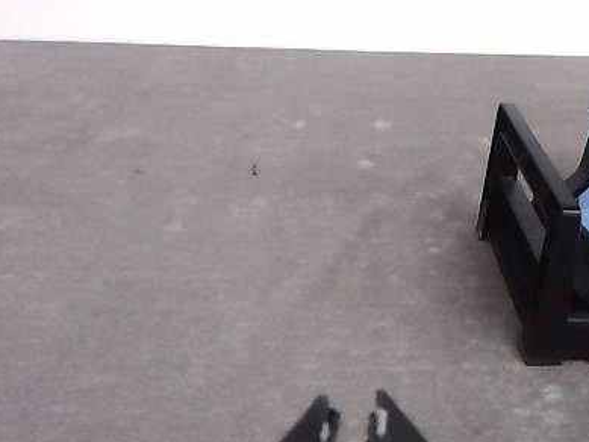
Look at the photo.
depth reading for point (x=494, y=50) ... 708 mm.
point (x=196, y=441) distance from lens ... 265 mm.
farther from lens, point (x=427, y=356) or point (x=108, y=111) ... Point (x=108, y=111).
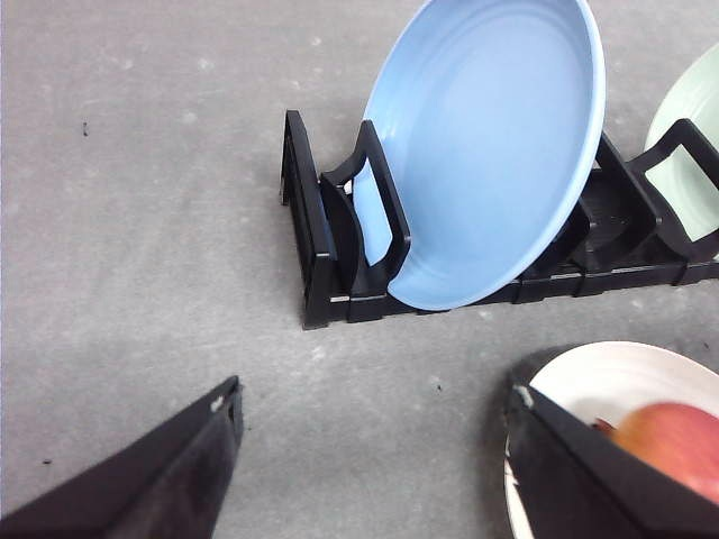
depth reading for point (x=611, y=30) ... 641 mm.
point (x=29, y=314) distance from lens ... 303 mm.
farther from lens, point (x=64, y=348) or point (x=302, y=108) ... Point (x=302, y=108).
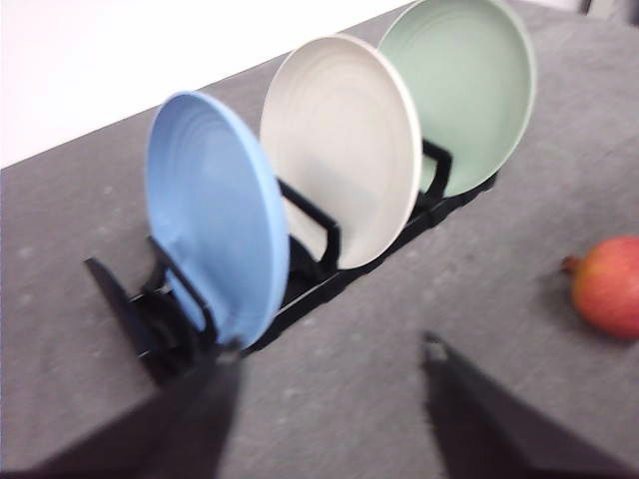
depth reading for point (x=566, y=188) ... 513 mm.
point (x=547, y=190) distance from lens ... 514 mm.
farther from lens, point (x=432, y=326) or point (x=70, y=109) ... Point (x=70, y=109).
